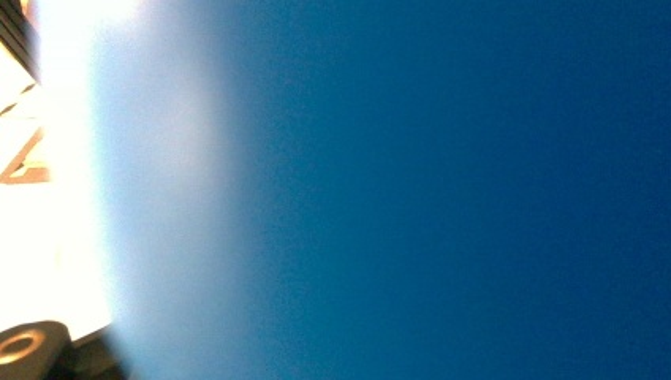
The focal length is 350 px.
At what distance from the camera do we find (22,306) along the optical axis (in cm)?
28.4

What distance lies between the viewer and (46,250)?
0.32 m

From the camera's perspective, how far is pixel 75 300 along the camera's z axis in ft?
0.96
